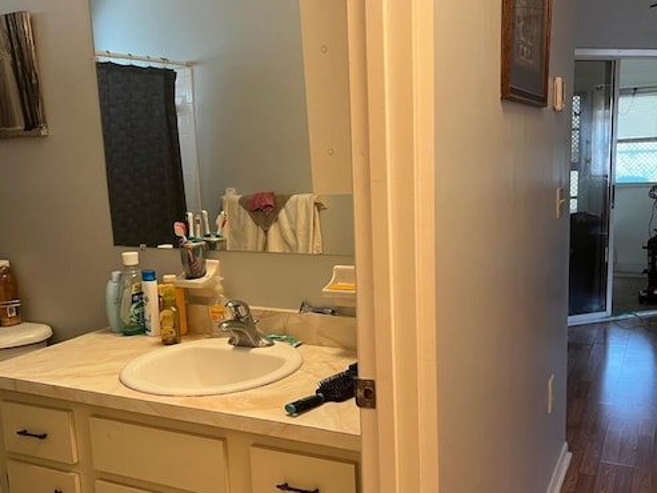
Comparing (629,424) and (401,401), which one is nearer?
(401,401)

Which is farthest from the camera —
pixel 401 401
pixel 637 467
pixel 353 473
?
pixel 637 467

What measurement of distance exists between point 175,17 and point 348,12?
1.09 m

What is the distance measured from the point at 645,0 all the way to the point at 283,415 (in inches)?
186

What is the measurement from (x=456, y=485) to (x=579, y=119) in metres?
4.19

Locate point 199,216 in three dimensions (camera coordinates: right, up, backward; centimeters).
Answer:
(-40, 9, -206)

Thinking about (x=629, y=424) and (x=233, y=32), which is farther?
(x=629, y=424)

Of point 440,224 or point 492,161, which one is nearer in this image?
point 440,224

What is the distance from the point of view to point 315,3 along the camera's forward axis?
162 centimetres

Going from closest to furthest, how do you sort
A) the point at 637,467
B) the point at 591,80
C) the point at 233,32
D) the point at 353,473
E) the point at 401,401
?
the point at 401,401 < the point at 353,473 < the point at 233,32 < the point at 637,467 < the point at 591,80

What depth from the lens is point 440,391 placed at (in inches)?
47.4

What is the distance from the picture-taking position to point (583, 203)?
5.07 meters

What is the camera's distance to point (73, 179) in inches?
87.0

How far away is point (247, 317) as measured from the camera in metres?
1.82

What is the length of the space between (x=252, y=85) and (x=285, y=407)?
3.21ft

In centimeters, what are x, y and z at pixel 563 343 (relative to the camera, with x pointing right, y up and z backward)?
(91, -37, -257)

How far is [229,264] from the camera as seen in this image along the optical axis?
2.04 metres

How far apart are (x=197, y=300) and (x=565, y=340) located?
1.50 m

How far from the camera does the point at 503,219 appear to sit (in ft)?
5.17

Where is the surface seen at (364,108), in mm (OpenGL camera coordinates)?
(57, 220, -1070)

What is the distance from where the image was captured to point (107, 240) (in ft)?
7.20

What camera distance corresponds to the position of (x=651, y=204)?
639 centimetres

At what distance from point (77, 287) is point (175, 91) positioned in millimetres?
757
